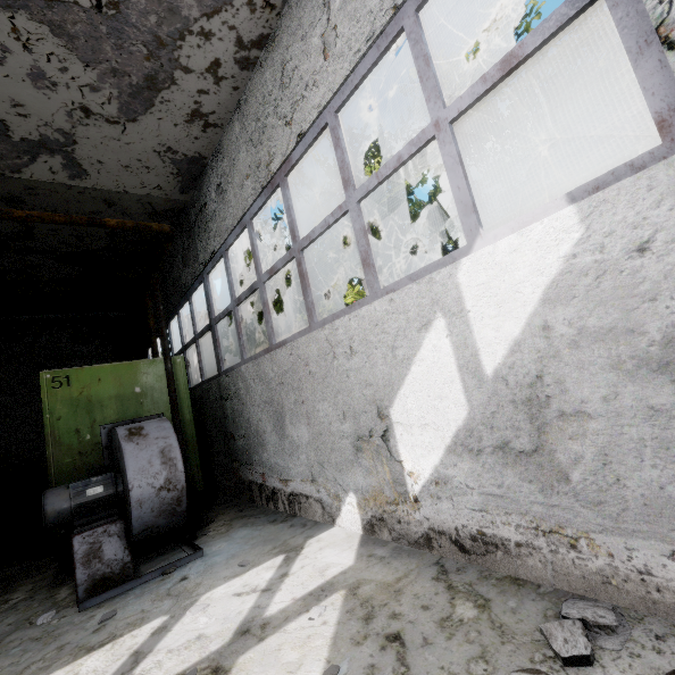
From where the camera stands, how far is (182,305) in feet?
33.3

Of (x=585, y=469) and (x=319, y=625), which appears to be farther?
(x=319, y=625)

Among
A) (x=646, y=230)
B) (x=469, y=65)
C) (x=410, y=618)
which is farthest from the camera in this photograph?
(x=469, y=65)

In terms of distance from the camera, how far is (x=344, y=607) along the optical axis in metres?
3.09

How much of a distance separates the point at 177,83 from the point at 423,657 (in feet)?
24.5

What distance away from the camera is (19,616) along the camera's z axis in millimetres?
4489

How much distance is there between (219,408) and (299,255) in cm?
465

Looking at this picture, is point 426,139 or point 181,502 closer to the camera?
point 426,139

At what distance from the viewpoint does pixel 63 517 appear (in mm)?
4647

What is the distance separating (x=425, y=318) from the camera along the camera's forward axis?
135 inches

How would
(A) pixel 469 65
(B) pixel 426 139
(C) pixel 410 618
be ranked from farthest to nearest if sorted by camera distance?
(A) pixel 469 65
(B) pixel 426 139
(C) pixel 410 618

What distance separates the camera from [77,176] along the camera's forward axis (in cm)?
720

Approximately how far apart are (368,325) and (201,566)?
369 cm

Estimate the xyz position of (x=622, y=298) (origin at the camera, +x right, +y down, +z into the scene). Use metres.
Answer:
(1.76, -0.24, 2.19)

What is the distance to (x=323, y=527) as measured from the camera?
16.4 feet

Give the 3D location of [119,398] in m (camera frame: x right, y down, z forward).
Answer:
(-3.54, 0.98, 6.06)

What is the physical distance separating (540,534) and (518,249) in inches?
84.8

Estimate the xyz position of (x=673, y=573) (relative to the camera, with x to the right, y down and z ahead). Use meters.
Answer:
(1.99, 1.39, 2.13)

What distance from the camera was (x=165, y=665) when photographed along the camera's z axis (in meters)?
2.92

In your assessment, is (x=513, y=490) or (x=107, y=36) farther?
(x=107, y=36)

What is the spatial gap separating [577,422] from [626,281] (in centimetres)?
98

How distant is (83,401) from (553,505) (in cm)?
634

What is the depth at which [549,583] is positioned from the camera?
2.73 meters
